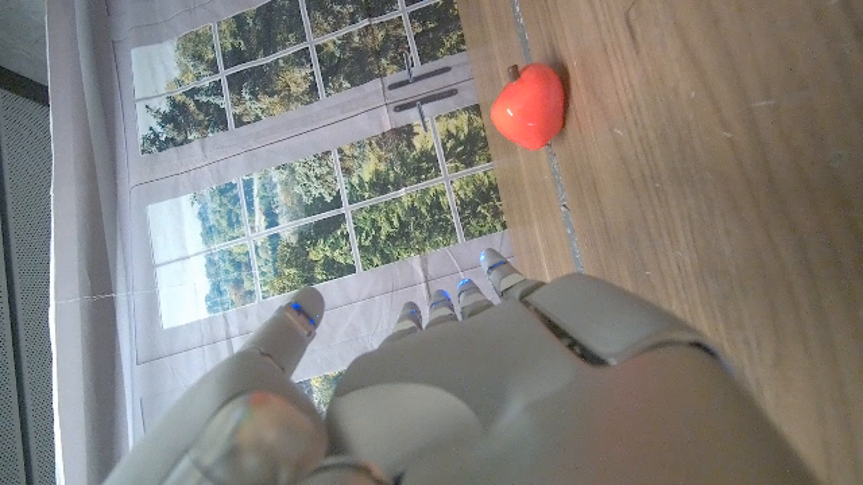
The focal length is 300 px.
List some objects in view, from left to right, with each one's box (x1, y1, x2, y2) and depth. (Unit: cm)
- window print curtain: [49, 0, 511, 482], 60.6 cm
- red toy apple: [491, 63, 564, 150], 23.9 cm

